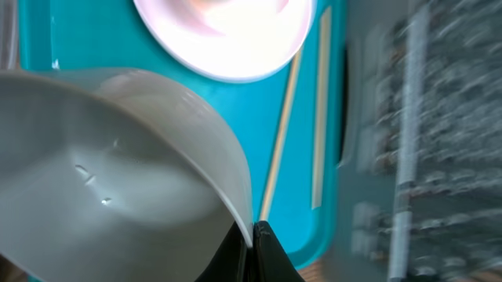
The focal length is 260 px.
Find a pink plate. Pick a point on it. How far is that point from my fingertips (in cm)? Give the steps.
Where the fingertips would meet: pixel (249, 232), depth ≈ 9.5 cm
Pink plate: pixel (239, 58), depth ≈ 25.6 cm
Ahead = object depth - fingertip depth = 25.6 - 9.5 = 16.1 cm
Right of the fingertips ≈ -1.2 cm
Down from the fingertips ≈ -11.8 cm
Total distance = √(ahead² + right² + down²) = √(16.1² + (-1.2)² + (-11.8)²) = 20.0 cm
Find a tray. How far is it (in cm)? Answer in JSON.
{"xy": [79, 34], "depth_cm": 21.2}
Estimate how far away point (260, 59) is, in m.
0.263
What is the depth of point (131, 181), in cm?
13.2
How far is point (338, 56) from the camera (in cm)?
30.5
